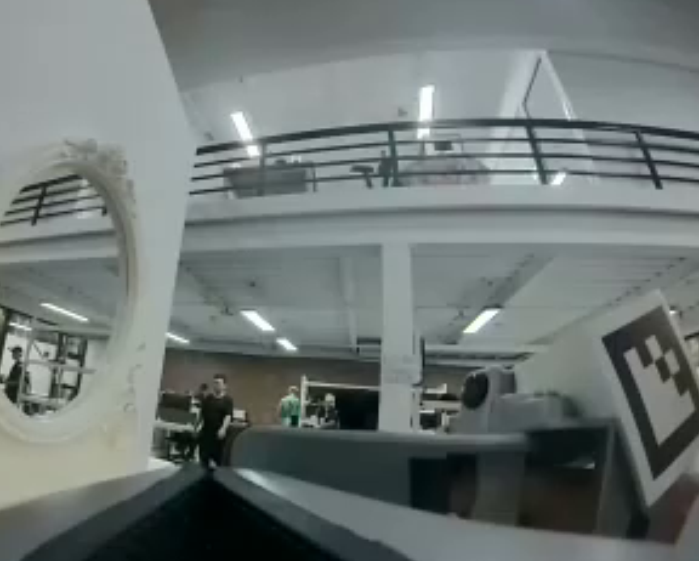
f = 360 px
distance from camera to the point at (x=205, y=30) ... 12.8 feet
distance camera to the point at (x=525, y=122) ... 12.8 feet
distance camera to the point at (x=319, y=256) ... 11.2 feet
the point at (x=348, y=540) camera depth ... 0.2 feet
camera-to-point at (x=134, y=129) distance ... 3.0 feet
larger camera distance the point at (x=37, y=540) or the point at (x=333, y=185) ... the point at (x=333, y=185)
